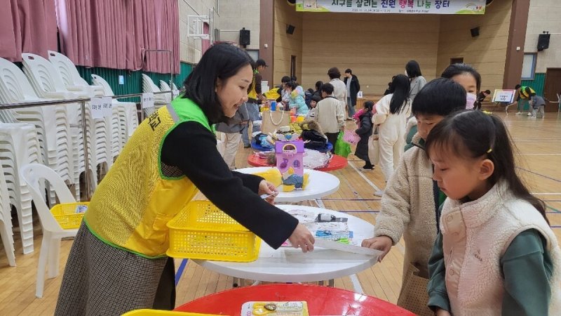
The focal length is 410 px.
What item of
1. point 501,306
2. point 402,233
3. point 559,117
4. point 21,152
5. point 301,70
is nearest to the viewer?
point 501,306

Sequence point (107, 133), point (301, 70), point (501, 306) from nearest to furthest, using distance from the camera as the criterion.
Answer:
point (501, 306), point (107, 133), point (301, 70)

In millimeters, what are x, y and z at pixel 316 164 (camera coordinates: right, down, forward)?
(270, 50, 3037)

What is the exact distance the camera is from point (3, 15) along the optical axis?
3.46 m

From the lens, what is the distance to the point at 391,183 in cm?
151

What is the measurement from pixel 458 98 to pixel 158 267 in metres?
1.15

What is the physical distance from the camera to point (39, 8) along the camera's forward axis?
160 inches

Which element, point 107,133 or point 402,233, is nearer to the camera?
point 402,233

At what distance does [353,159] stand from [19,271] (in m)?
5.28

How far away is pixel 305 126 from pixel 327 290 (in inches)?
134

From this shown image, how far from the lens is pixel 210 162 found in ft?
3.79

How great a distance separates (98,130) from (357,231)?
374cm

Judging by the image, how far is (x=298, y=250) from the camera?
1.43 meters

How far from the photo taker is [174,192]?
1213 millimetres

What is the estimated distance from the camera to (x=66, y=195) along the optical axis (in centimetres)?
270

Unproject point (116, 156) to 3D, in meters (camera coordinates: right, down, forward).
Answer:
(-2.11, -0.02, 5.21)

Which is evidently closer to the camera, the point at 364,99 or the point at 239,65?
the point at 239,65

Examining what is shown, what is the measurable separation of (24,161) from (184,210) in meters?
2.36

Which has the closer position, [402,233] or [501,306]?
[501,306]

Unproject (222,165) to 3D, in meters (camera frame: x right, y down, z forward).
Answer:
(-0.17, 0.02, 1.18)

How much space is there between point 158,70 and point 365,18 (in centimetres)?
1190

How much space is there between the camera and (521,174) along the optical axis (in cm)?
101

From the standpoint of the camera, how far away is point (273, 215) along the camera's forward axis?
1.19 m
